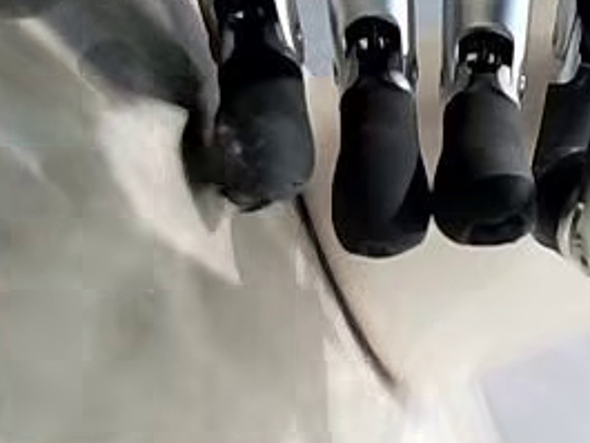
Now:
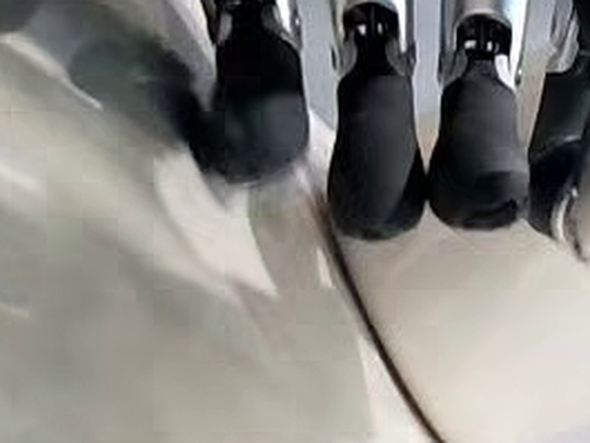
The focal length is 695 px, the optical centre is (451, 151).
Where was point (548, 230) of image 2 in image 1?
on the gripper
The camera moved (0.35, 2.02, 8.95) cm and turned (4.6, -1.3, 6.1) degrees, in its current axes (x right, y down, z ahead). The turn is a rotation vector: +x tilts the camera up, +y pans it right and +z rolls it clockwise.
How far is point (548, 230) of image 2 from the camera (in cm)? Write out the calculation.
Match in image 1: it moves with the camera, so can't triangulate
Depth by eye ≈ 12.4 cm
